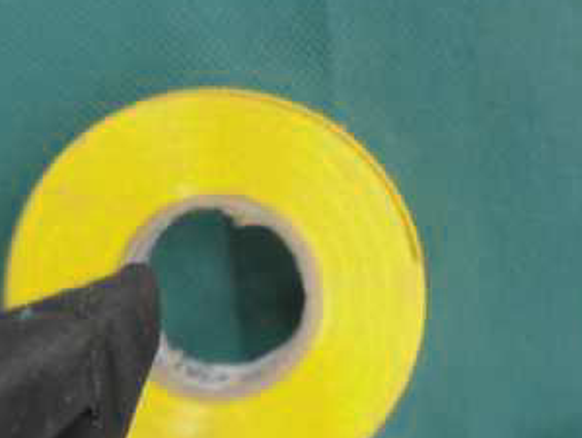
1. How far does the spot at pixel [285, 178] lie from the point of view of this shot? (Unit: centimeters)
22.3
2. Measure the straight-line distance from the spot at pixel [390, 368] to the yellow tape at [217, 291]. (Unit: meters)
0.040
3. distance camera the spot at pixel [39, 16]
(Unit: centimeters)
24.4
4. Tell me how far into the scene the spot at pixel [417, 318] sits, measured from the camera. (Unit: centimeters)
22.3
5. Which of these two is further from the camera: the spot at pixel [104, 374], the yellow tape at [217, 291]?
yellow tape at [217, 291]
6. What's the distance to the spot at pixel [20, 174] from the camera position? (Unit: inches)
9.6
